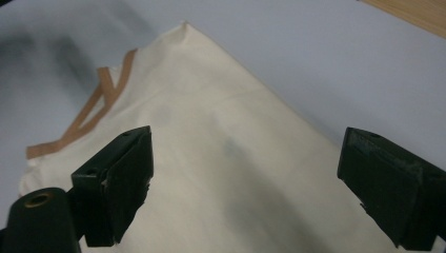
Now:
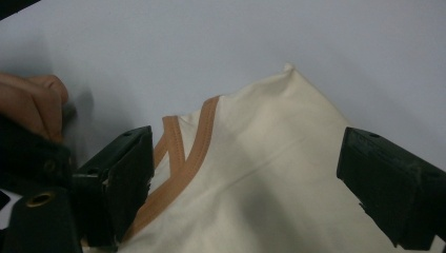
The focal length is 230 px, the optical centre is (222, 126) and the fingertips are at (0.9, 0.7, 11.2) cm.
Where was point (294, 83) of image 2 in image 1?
[187, 32]
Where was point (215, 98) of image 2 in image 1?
[133, 51]
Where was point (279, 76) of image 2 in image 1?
[177, 27]
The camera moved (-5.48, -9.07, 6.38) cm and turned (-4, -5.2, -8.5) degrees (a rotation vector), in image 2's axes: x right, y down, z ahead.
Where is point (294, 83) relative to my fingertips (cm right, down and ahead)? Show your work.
Same point in image 1: (187, 32)
Lens distortion: small
Corrected for the turn = (187, 32) rotated by (4, 5.2, 8.5) degrees = (223, 11)
Parallax in y = 11 - 83 = -72 px
Pixels from centre = 11 - 126 = -115 px
Depth = (focal length * move down - pixels from centre * move ahead) / parallax = (230 * (-9.07) - (-115) * 6.38) / (-72) = (-2086.1 - (-733.7)) / (-72) = -1352.4 / (-72) = 18.8 cm
Right of the camera = (x - centre x) * depth / focal length = (294 - 222) * 18.8 / 230 = 5.9 cm
Down from the camera = (y - centre y) * depth / focal length = (83 - 126) * 18.8 / 230 = -3.5 cm
From the fingertips = (right, down, depth) - fingertips = (5.9, -3.5, 18.8) - (0.9, 0.7, 11.2) = (5.0, -4.2, 7.6) cm
Between the fingers? no
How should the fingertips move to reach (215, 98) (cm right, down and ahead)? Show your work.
Same point in image 1: (133, 51)
Lens distortion: small
Corrected for the turn = (133, 51) rotated by (4, 5.2, 8.5) degrees = (167, 24)
Parallax in y = 24 - 98 = -74 px
Pixels from centre = 24 - 126 = -102 px
Depth = (focal length * move down - pixels from centre * move ahead) / parallax = (230 * (-9.07) - (-102) * 6.38) / (-74) = (-2086.1 - (-650.76)) / (-74) = -1435.34 / (-74) = 19.4 cm
Right of the camera = (x - centre x) * depth / focal length = (215 - 222) * 19.4 / 230 = -0.6 cm
Down from the camera = (y - centre y) * depth / focal length = (98 - 126) * 19.4 / 230 = -2.4 cm
From the fingertips = (right, down, depth) - fingertips = (-0.6, -2.4, 19.4) - (0.9, 0.7, 11.2) = (-1.5, -3.1, 8.2) cm
Between the fingers? no
